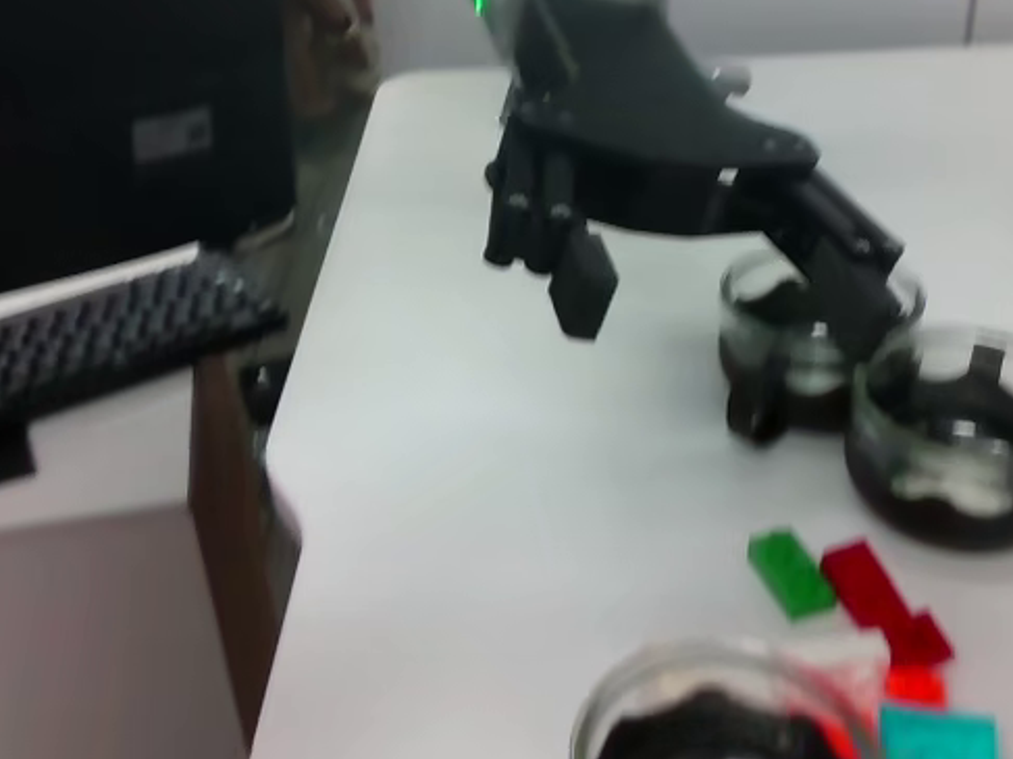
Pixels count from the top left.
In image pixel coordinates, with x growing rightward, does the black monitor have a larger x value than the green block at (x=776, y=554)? No
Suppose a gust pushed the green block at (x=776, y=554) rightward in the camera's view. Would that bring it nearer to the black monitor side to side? No
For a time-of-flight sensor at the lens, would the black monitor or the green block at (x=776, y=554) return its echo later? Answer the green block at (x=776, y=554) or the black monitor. The black monitor
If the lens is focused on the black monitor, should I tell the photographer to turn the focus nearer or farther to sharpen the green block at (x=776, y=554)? Nearer
